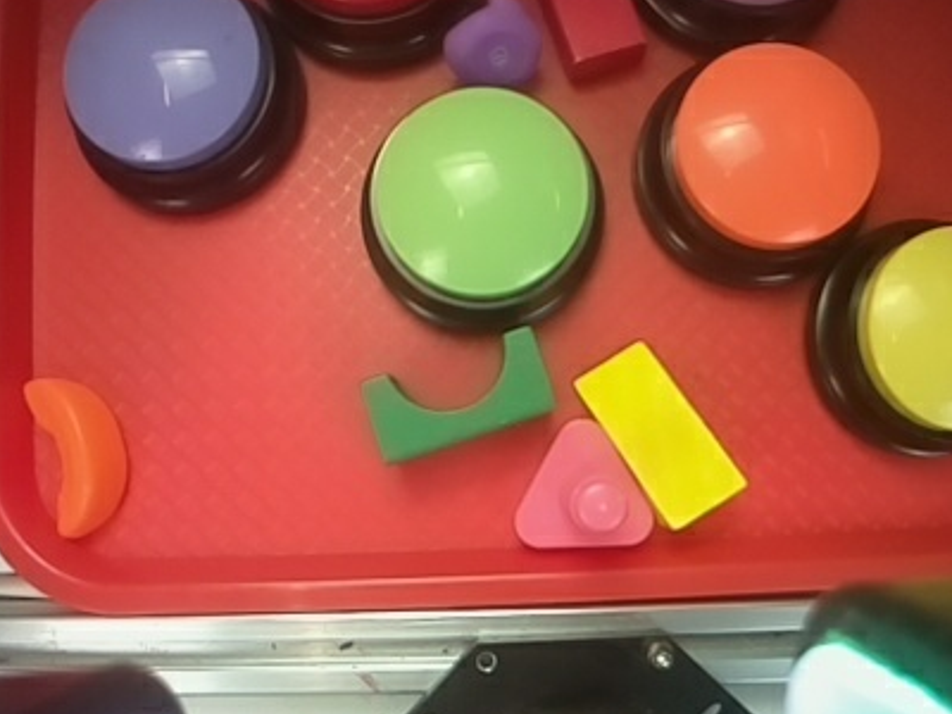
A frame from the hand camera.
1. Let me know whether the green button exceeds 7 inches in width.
no
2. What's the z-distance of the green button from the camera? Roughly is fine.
10 inches
